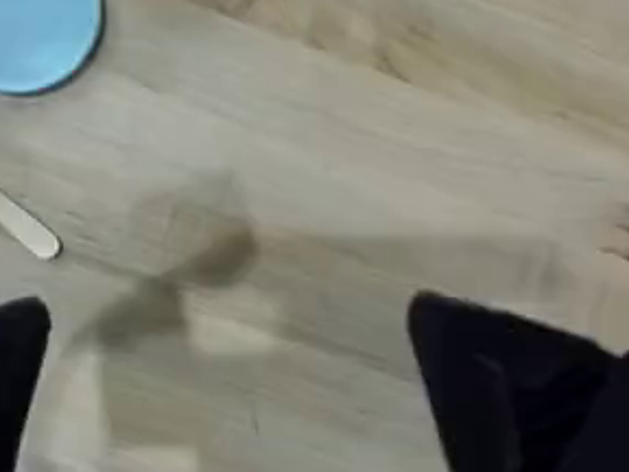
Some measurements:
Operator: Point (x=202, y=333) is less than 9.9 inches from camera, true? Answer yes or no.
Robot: No.
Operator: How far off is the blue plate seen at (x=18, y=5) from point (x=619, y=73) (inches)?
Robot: Straight line: 11.6 inches.
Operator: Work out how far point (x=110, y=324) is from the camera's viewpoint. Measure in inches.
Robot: Maybe 14.8 inches.
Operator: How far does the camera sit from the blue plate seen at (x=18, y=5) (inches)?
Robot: It's roughly 14.6 inches from the lens.
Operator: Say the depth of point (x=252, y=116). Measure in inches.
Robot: Depth: 15.3 inches.
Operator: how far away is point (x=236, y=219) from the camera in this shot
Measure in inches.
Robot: Somewhere near 15.2 inches.
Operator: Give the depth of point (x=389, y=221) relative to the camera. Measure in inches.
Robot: Its depth is about 15.6 inches.
